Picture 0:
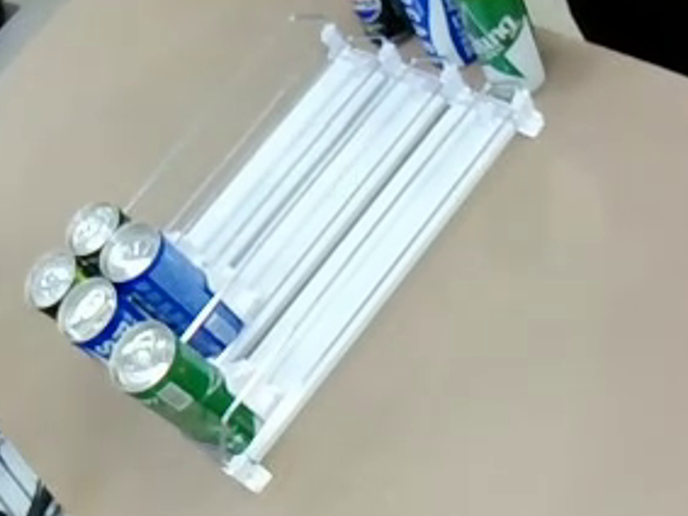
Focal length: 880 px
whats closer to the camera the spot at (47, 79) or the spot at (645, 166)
spot at (645, 166)
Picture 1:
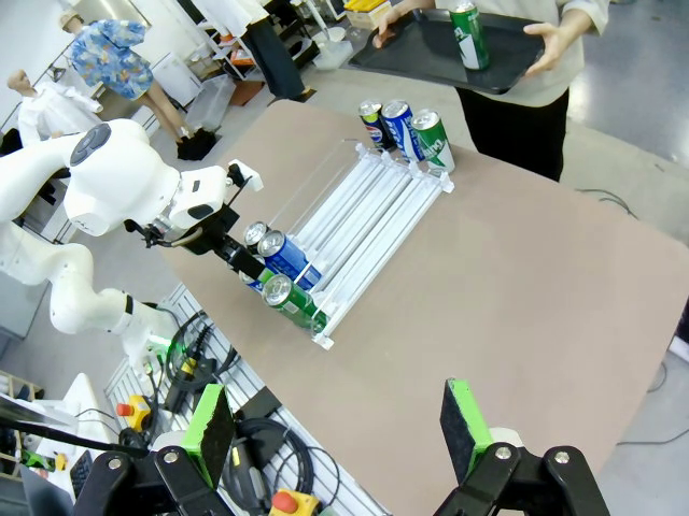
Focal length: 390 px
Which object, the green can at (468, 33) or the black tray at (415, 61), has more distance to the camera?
black tray
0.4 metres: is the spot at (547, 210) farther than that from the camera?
Yes
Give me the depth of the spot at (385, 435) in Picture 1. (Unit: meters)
0.550
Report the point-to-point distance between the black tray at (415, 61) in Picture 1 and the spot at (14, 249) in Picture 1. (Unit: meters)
0.937
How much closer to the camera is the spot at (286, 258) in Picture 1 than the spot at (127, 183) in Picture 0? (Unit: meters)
0.249
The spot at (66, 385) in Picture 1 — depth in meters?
2.621
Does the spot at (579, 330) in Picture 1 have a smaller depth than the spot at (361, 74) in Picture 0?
Yes
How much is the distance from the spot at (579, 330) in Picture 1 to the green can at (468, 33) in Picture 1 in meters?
0.516
